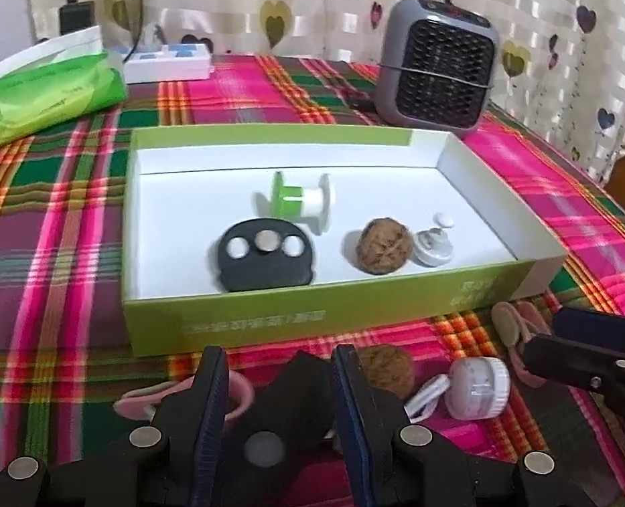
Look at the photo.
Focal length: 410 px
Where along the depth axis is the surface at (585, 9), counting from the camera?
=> 0.645 m
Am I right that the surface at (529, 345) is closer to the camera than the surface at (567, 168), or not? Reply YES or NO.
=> YES
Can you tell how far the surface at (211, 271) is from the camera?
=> 0.204 m
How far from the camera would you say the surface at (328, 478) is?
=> 0.137 m
